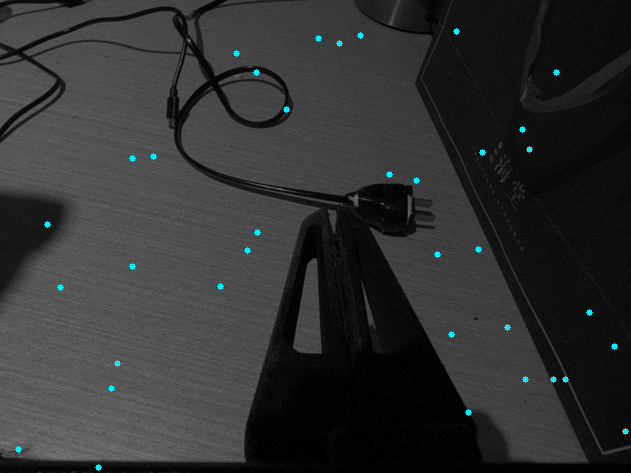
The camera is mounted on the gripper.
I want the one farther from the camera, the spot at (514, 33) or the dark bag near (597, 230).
the spot at (514, 33)
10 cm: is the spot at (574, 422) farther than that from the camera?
yep
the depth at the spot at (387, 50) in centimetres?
40.0 cm
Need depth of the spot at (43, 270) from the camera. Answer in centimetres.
23.9 cm
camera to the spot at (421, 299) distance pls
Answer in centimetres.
26.4 cm
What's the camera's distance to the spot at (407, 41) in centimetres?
41.4 cm
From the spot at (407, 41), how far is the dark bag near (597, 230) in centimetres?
28.0 cm
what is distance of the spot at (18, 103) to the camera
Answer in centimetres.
31.2 cm
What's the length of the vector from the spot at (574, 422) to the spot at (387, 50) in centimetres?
33.0 cm
